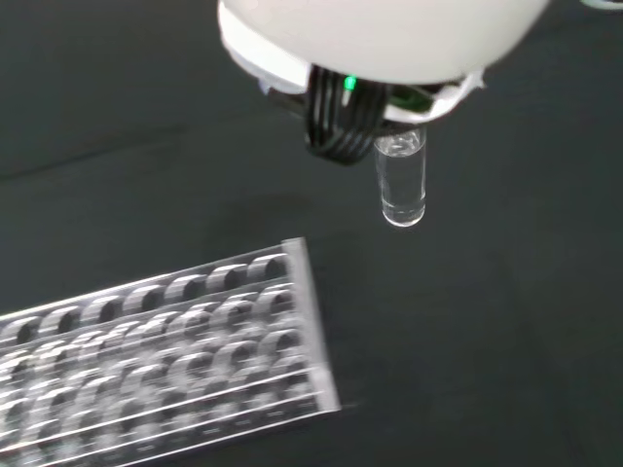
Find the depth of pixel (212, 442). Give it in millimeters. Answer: 355 mm
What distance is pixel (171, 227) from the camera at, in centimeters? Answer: 45.0 cm
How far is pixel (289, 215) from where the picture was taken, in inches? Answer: 17.4 in
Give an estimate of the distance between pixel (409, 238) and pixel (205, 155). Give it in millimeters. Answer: 183 mm
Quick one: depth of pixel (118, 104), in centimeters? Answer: 53.5 cm
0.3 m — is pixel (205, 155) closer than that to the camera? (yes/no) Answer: no
